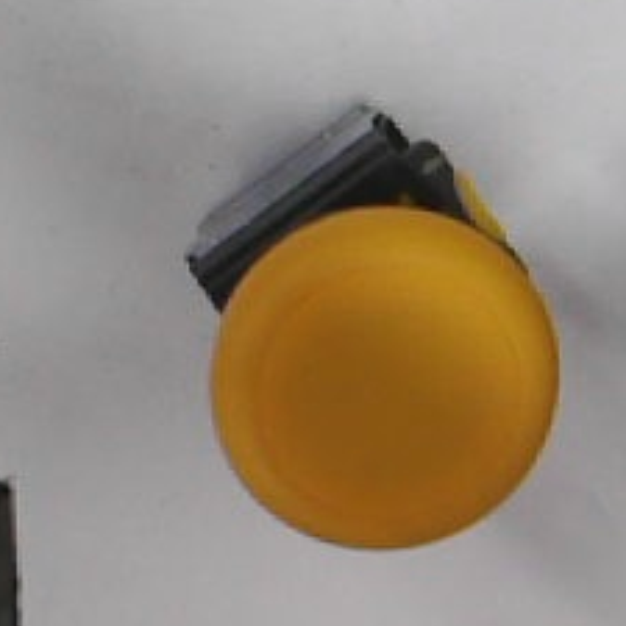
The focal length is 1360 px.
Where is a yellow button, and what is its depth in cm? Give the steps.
Pixel: (385, 343)
Opposite edges: (212, 378), (557, 378)
Size in the image = 557 - 212 = 345 px
Actual size ≈ 3.7 cm
Distance from the camera = focal length * actual size / size in the image = 1360 * 3.7 / 345 = 14.6 cm
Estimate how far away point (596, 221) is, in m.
0.221
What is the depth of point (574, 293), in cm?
22.3
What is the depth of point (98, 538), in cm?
22.6
